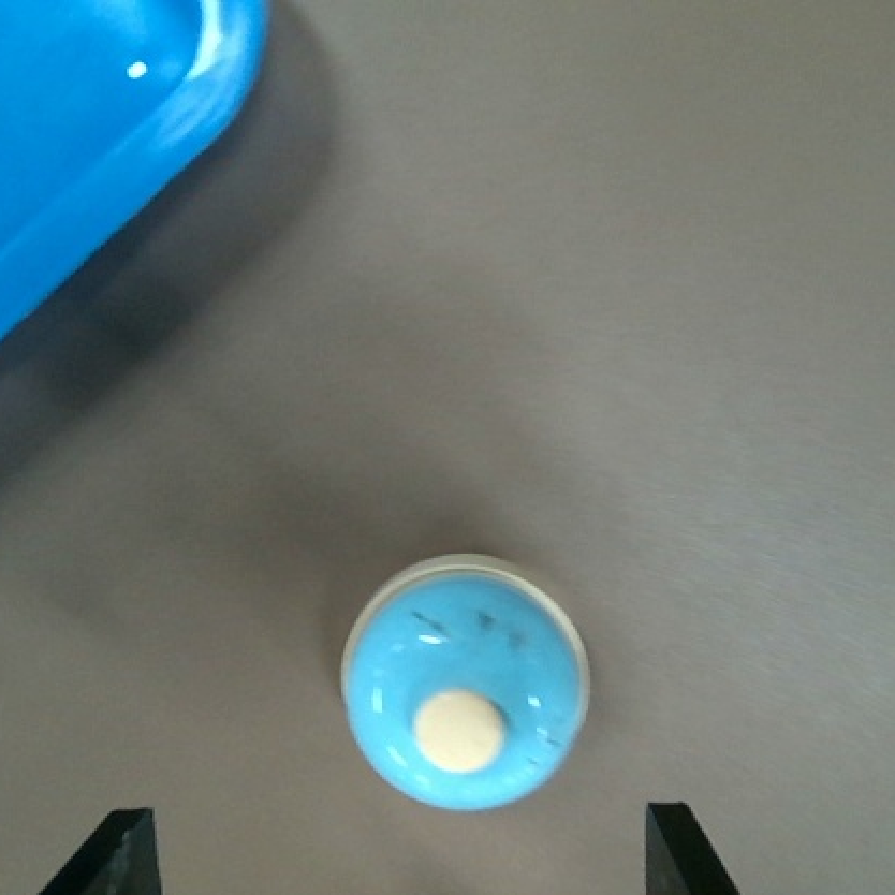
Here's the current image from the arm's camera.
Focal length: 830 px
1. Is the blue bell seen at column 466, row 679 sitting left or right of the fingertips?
Right.
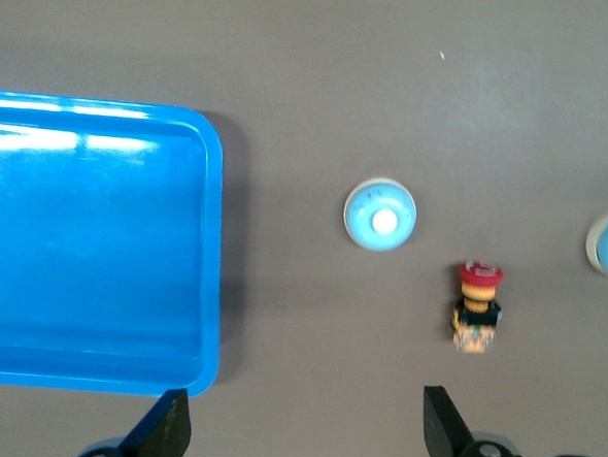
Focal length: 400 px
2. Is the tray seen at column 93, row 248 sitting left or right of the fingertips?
Left.
